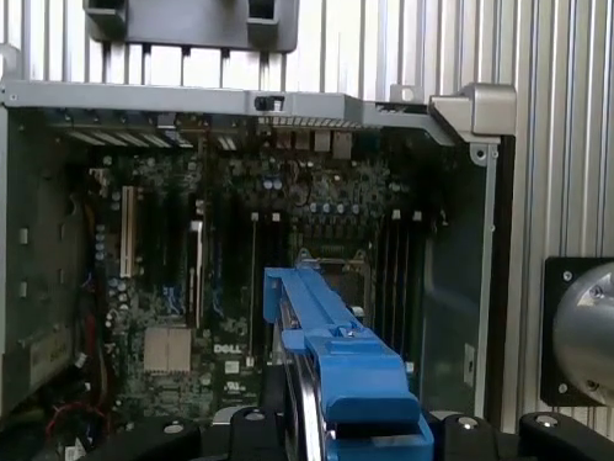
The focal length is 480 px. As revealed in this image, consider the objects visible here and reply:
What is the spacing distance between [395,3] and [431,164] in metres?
0.18

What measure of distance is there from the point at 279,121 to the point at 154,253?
196 millimetres

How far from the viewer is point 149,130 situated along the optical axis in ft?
1.18

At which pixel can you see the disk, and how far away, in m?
[337,385], 0.103 m

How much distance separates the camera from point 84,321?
0.45 m

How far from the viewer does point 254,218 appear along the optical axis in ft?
1.47

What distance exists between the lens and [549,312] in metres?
0.52

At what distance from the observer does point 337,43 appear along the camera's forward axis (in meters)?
0.49

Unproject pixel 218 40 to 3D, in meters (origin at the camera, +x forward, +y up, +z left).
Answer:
(0.473, 0.189, 0.088)

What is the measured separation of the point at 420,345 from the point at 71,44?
0.46 metres

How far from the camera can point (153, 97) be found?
12.18 inches

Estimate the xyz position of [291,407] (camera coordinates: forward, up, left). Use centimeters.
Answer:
(11.5, -4.2, 0.4)

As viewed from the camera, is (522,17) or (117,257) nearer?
(117,257)

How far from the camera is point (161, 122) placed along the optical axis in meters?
0.35

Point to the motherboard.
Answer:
(256,268)

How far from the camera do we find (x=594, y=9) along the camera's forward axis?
51.5cm

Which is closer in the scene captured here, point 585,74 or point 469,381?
point 469,381

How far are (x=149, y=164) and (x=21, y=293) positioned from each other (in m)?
0.17

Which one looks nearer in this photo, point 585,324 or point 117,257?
point 117,257
